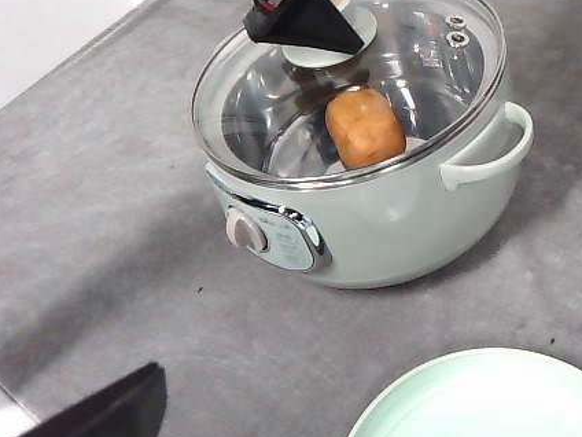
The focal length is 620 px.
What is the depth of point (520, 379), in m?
0.409
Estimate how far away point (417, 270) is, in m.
0.462
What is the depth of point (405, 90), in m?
0.547
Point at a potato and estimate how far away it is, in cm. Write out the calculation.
Pixel: (365, 131)
Endpoints: (332, 139), (392, 113)
Span in pixels = √((392 − 332)² + (139 − 113)²) = 65 px
Real span ≈ 5.4 cm
Distance = focal length × real span / span in pixels = 620 × 5.4 / 65 = 51.5 cm
